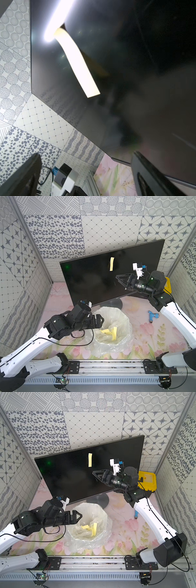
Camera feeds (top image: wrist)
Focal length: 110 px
Find the gripper displacement, left-right and up-down in the camera view, that aligns it with the note seen at (77, 62). (in mm)
Answer: Left: 10 mm; up: 65 mm.
Could you estimate how far the note seen at (77, 62) is from the camera, in mm?
Answer: 120 mm.
